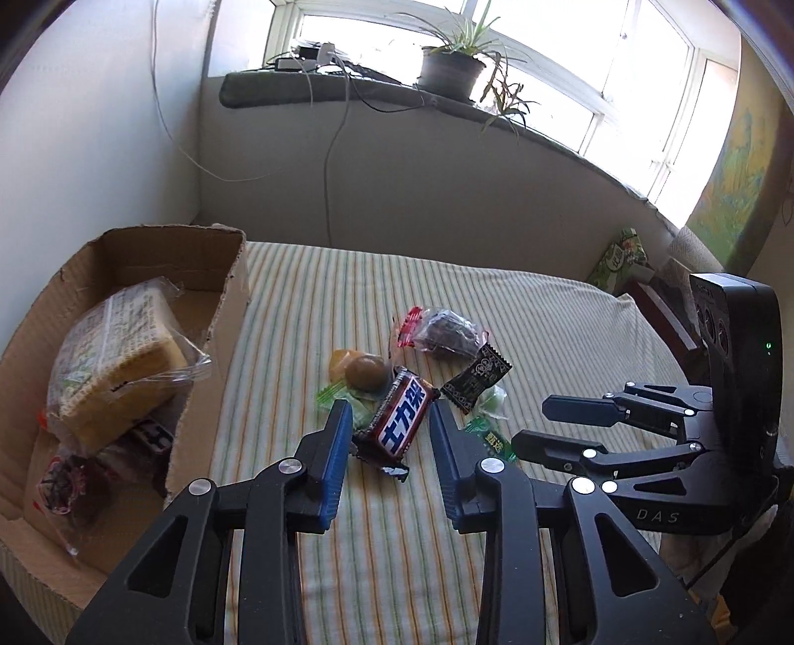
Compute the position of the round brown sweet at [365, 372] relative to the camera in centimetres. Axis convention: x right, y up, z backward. (-1.7, -2.9, -20.4)
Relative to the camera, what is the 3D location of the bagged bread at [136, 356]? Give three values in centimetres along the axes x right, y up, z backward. (-10.9, -1.2, -9.8)
